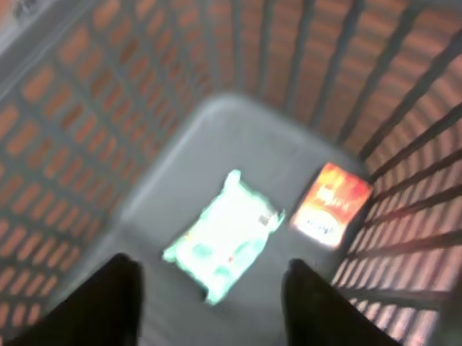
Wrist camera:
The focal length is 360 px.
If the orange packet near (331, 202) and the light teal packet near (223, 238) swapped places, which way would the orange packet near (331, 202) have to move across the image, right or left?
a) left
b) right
a) left
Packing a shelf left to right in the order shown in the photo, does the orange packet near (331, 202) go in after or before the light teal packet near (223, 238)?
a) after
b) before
a) after
